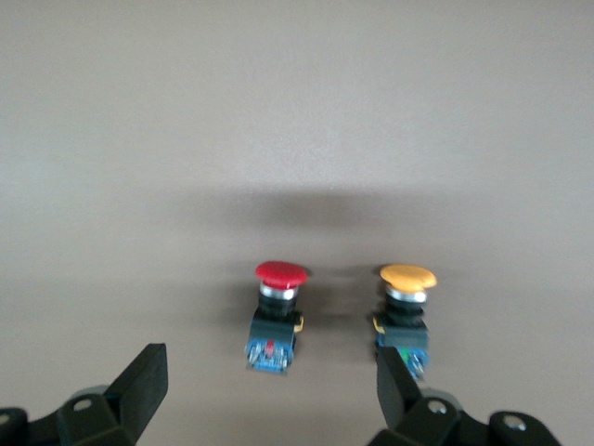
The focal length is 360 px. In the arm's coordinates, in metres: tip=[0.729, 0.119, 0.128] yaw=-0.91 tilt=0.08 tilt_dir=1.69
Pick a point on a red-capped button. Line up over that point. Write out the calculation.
Red-capped button: pixel (279, 311)
Where the gripper would land: (292, 296)
Gap right in the picture: about -0.010 m
Gap up in the picture: about -0.011 m
Picture right, in the arm's axes = (cos(yaw), sin(yaw)) = (cos(-0.91), sin(-0.91)) = (0.614, -0.790)
Picture up, in the arm's axes = (-sin(yaw), cos(yaw)) = (0.790, 0.614)
Move = gap right * picture right + gap up * picture up = -0.010 * (0.614, -0.790) + (-0.011) * (0.790, 0.614) = (-0.015, 0.001) m
Goal = tip + move = (0.729, 0.119) + (-0.015, 0.001) = (0.714, 0.120) m
Distance to move = sqrt((-0.015)^2 + 0.001^2) = 0.015 m
Lined up already (within 0.02 m)? 0.015 < 0.02, so yes
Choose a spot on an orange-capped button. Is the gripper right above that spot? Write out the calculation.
Orange-capped button: pixel (406, 306)
Where the gripper would land: (292, 296)
Gap right in the picture: about 0.082 m
Gap up in the picture: about -0.008 m
Picture right, in the arm's axes = (cos(yaw), sin(yaw)) = (cos(-0.91), sin(-0.91)) = (0.614, -0.790)
Picture up, in the arm's axes = (-sin(yaw), cos(yaw)) = (0.790, 0.614)
Move = gap right * picture right + gap up * picture up = 0.082 * (0.614, -0.790) + (-0.008) * (0.790, 0.614) = (0.044, -0.070) m
Goal = tip + move = (0.729, 0.119) + (0.044, -0.070) = (0.773, 0.049) m
Distance to move = sqrt(0.044^2 + (-0.070)^2) = 0.083 m
Lined up (within 0.02 m)? 0.083 >= 0.02, so no
